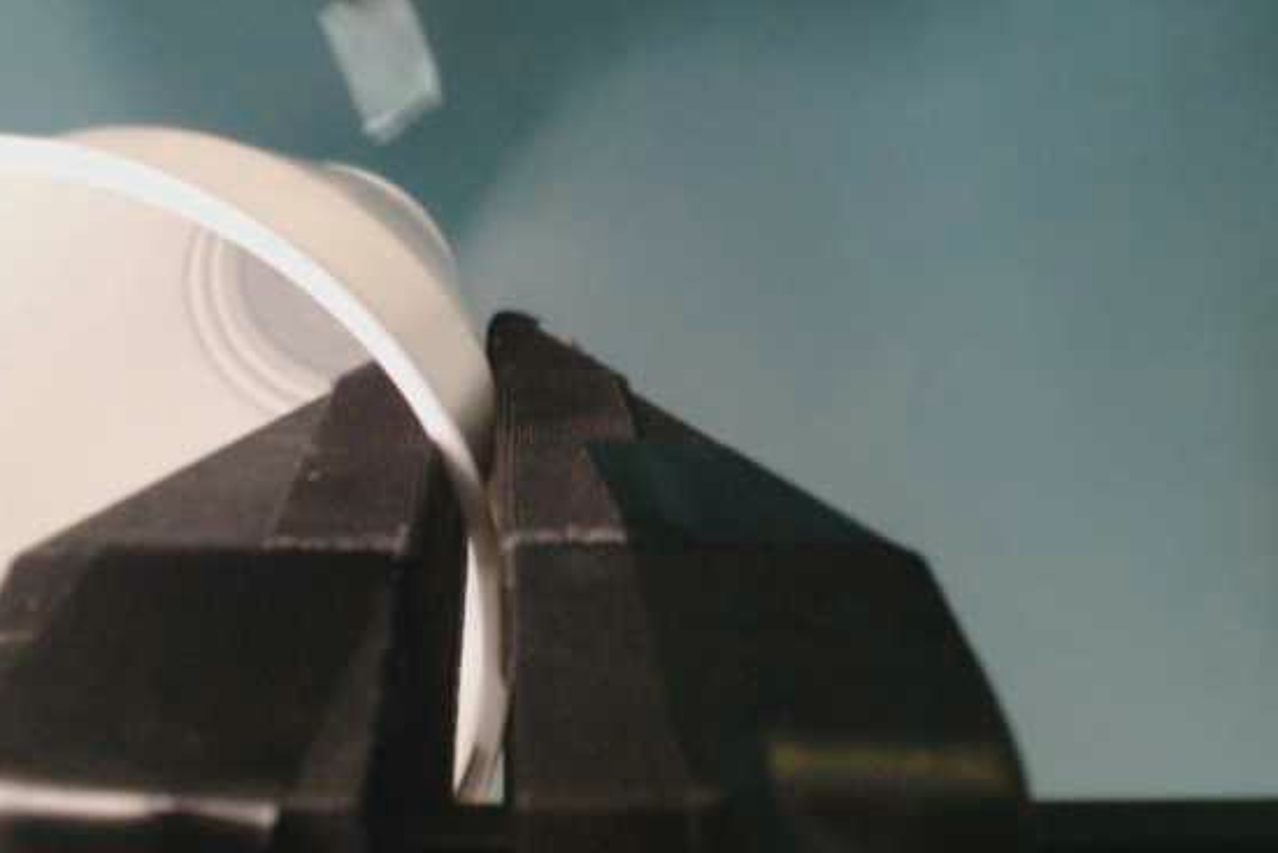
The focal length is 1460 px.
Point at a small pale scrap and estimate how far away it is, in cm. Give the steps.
Position in the image: (377, 38)
Opposite edges: (345, 78), (427, 44)
Apparent size = √((427 − 345)² + (78 − 44)²) = 89 px
True size ≈ 1.3 cm
Distance from the camera = focal length × true size ÷ apparent size = 1460 × 1.3 ÷ 89 = 21.3 cm
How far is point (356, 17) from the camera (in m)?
0.204
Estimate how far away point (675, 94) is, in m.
0.207
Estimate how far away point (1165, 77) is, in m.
0.205
